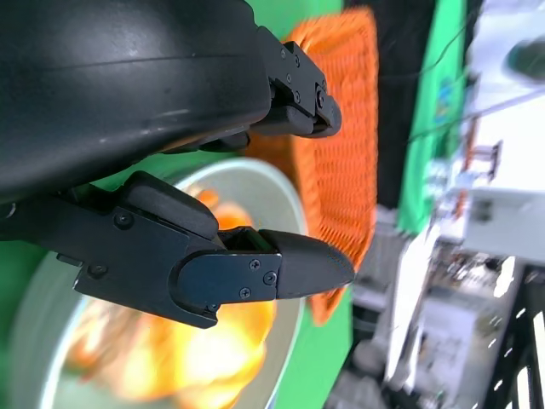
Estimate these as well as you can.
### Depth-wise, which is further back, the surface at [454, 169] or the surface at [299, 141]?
the surface at [454, 169]

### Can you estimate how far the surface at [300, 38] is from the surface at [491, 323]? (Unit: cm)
503.8 cm

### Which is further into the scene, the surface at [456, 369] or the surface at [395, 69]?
the surface at [456, 369]

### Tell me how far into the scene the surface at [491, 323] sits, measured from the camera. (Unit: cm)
417.4 cm

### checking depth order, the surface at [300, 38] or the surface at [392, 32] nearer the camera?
the surface at [300, 38]

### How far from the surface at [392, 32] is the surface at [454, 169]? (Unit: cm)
40.5 cm

